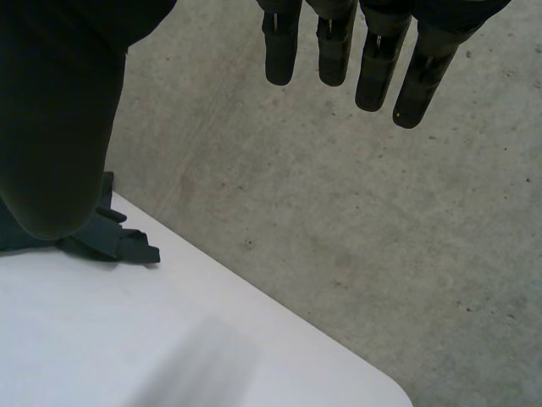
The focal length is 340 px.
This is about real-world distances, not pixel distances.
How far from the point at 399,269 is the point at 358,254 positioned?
0.274 ft

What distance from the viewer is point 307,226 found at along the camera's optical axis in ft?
2.259

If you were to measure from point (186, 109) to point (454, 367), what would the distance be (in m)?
0.763

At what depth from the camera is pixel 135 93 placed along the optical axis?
0.727 metres

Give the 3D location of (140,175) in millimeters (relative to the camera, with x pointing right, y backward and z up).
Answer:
(-289, -752, 56)

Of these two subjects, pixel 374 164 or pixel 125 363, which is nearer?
pixel 125 363

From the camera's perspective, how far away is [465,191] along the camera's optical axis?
61.7cm

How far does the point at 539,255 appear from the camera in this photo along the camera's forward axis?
60.6cm

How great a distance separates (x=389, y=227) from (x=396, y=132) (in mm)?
183

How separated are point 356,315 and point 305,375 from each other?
193mm

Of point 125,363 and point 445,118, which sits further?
point 445,118

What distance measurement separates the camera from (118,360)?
38.9 centimetres

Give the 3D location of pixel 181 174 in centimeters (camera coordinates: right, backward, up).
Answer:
(-18.9, -73.1, 5.8)

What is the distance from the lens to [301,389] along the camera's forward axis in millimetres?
515

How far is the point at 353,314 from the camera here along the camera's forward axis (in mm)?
694

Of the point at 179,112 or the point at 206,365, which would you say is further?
the point at 179,112

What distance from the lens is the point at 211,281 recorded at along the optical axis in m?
0.653

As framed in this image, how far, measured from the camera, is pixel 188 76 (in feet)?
2.287

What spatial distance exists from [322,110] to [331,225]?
0.753 ft

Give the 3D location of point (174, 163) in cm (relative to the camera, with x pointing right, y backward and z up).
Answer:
(-20.6, -73.1, 8.2)

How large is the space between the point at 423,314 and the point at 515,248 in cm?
20.8
